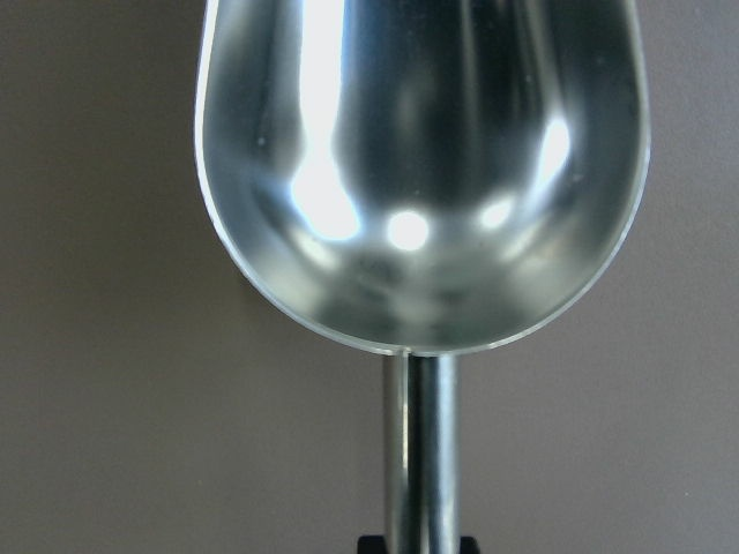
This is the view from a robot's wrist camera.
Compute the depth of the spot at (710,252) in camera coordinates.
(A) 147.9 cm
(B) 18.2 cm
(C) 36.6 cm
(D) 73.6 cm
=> B
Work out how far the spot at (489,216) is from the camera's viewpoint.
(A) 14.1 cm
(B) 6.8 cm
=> A
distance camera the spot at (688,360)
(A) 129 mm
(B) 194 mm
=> B
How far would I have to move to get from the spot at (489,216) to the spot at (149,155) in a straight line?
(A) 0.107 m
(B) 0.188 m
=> A
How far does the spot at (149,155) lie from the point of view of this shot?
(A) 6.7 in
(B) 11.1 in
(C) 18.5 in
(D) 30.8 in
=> A
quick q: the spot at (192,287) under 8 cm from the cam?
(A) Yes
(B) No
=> B
